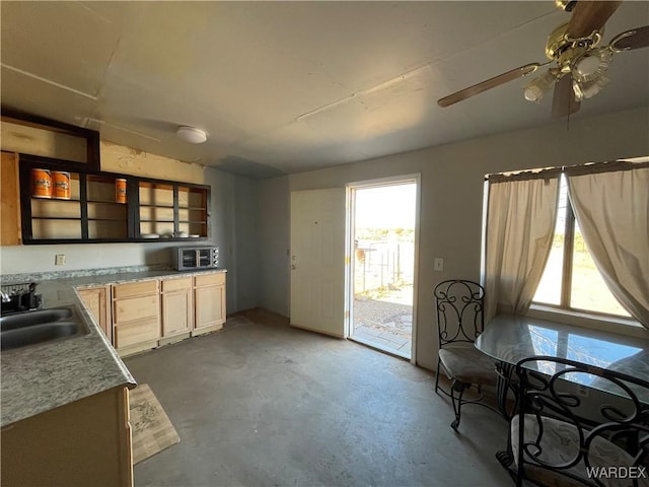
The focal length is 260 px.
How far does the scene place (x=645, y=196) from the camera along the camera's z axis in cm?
172

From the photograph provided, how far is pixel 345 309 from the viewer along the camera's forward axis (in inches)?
137

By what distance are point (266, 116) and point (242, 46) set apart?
82 cm

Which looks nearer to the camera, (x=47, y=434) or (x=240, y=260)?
(x=47, y=434)

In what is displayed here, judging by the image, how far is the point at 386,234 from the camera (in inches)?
232

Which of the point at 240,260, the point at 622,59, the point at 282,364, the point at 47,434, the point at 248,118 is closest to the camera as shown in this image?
the point at 47,434

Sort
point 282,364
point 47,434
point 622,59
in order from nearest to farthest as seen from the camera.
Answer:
1. point 47,434
2. point 622,59
3. point 282,364

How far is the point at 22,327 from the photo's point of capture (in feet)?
5.42

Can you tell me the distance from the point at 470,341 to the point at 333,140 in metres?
2.38

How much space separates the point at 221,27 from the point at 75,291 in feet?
8.07

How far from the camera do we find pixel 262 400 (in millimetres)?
2250

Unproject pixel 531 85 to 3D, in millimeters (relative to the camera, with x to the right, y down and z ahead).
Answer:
(906, -689, 1131)

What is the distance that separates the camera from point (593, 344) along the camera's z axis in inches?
66.0

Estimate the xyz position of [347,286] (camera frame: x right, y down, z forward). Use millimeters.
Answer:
(309, 585, 3512)

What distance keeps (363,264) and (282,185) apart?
108 inches

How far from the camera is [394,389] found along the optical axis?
2.42m

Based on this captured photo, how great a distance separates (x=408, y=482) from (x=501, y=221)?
6.80ft

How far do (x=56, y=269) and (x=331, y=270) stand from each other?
10.3ft

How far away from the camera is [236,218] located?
4.49 meters

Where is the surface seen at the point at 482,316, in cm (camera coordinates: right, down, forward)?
(144, 66, 237)

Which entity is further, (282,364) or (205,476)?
(282,364)

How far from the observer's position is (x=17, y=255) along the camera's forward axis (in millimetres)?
2629
